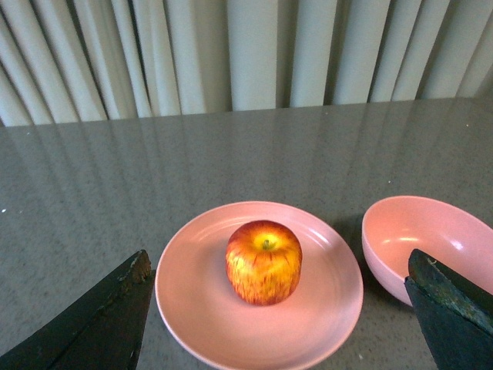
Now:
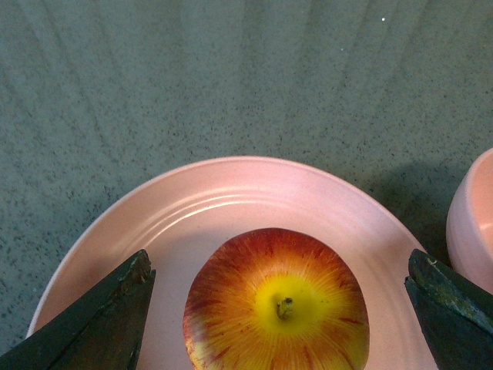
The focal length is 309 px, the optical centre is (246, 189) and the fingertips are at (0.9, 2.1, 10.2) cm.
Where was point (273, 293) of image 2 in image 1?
[261, 238]
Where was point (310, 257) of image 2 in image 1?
[278, 228]
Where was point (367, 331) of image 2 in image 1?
[297, 254]
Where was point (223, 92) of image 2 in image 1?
[254, 172]
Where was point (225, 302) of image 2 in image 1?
[242, 238]
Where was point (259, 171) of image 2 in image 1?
[268, 209]
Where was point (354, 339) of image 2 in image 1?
[290, 253]
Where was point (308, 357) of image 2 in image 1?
[270, 255]
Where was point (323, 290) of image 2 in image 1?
[281, 239]
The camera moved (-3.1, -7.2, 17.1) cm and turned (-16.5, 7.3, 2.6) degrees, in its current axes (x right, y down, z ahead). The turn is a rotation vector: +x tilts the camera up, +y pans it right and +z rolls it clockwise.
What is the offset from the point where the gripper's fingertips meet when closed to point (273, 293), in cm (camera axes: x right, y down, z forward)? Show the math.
Match in image 1: (261, 238)
Lens distortion: small
With the camera's turn undone = (261, 238) rotated by (16.5, -7.3, -2.6) degrees = (221, 148)
Parallax in y = 148 - 293 = -145 px
Pixels from centre = 148 - 189 = -41 px
Depth = (focal length * move down - pixels from centre * move ahead) / parallax = (309 * (-7.2) - (-41) * 17.1) / (-145) = (-2224.8 - (-701.1)) / (-145) = -1523.7 / (-145) = 10.5 cm
Right of the camera = (x - centre x) * depth / focal length = (273 - 246) * 10.5 / 309 = 0.9 cm
Down from the camera = (y - centre y) * depth / focal length = (293 - 189) * 10.5 / 309 = 3.5 cm
From the fingertips = (right, down, depth) - fingertips = (0.9, 3.5, 10.5) - (0.9, 2.1, 10.2) = (0.0, 1.4, 0.3) cm
Between the fingers? maybe
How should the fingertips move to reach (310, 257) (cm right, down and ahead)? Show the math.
Match in image 1: (278, 228)
Lens distortion: small
With the camera's turn undone = (278, 228) rotated by (16.5, -7.3, -2.6) degrees = (238, 138)
Parallax in y = 138 - 257 = -119 px
Pixels from centre = 138 - 189 = -51 px
Depth = (focal length * move down - pixels from centre * move ahead) / parallax = (309 * (-7.2) - (-51) * 17.1) / (-119) = (-2224.8 - (-872.1)) / (-119) = -1352.7 / (-119) = 11.4 cm
Right of the camera = (x - centre x) * depth / focal length = (310 - 246) * 11.4 / 309 = 2.4 cm
Down from the camera = (y - centre y) * depth / focal length = (257 - 189) * 11.4 / 309 = 2.5 cm
From the fingertips = (right, down, depth) - fingertips = (2.4, 2.5, 11.4) - (0.9, 2.1, 10.2) = (1.5, 0.4, 1.2) cm
Between the fingers? maybe
